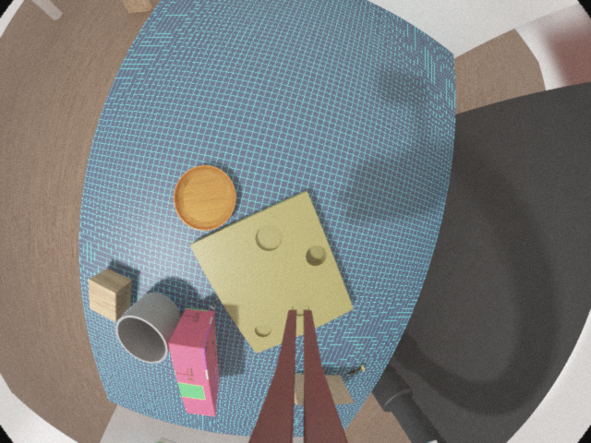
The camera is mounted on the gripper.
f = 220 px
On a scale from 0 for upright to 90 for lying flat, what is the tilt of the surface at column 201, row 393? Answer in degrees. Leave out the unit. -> 90
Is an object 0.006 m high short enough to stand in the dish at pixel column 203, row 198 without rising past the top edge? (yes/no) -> Yes.
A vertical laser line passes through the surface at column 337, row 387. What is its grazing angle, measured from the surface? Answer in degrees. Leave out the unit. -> 0
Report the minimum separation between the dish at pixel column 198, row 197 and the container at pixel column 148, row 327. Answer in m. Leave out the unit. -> 0.114
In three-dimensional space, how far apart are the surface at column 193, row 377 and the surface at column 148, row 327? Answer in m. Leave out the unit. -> 0.119
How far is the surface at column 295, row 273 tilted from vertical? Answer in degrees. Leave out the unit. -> 90
